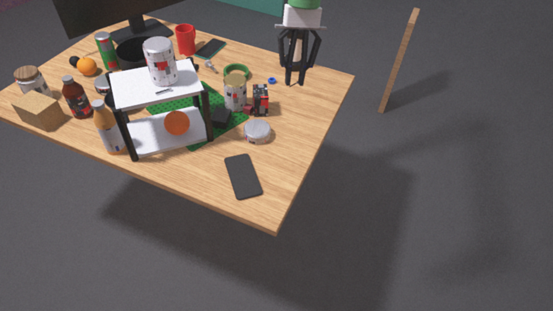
Along the optical axis, what's the offset from the box at (x=39, y=110) to the monitor at (x=112, y=13)?
29.5 centimetres
Roughly how much farther back than the can at (x=257, y=131) is the spot at pixel (x=105, y=265)?
53.5 centimetres
Give me the depth of the jar at (x=31, y=80).
111.1 centimetres
Looking at this photo, is the spot at pixel (x=105, y=171) farther from the camera than the spot at pixel (x=120, y=36)? (yes/no)
yes
What's the camera's distance to the spot at pixel (x=259, y=93)?
114.2 centimetres
